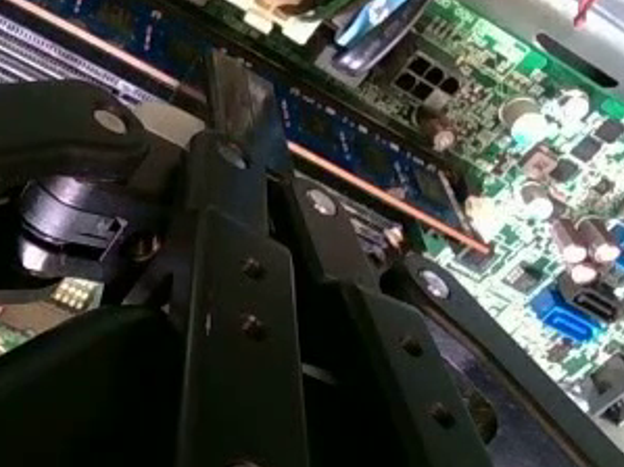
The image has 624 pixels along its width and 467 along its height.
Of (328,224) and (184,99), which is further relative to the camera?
(184,99)

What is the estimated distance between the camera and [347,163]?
0.572ft

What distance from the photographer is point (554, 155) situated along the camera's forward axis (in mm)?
208

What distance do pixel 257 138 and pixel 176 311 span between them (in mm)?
57

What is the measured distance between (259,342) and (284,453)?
13 mm

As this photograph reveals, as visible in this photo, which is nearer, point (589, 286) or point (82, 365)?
point (82, 365)

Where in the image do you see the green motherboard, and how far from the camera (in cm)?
[566,84], 19.7 cm

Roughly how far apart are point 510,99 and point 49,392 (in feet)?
0.491

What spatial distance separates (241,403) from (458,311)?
0.175ft

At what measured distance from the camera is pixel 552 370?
256 millimetres

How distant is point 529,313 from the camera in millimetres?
241

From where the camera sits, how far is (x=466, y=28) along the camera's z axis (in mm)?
186

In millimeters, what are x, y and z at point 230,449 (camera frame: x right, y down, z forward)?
(-7, 17, 68)

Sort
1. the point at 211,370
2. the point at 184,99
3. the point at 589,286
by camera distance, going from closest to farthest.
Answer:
the point at 211,370 < the point at 184,99 < the point at 589,286

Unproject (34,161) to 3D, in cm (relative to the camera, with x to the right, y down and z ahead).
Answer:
(-3.3, -0.8, 9.4)

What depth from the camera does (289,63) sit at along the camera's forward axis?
18.0 centimetres

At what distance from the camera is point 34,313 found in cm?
22.2

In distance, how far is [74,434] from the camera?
70 mm
